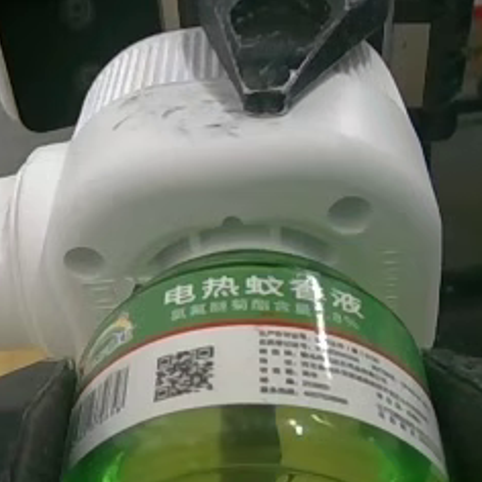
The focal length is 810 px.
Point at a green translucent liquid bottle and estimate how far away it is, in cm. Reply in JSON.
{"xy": [207, 431], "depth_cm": 7.2}
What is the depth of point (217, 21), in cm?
10.6
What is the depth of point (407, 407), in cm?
7.8
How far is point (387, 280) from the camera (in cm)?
10.0
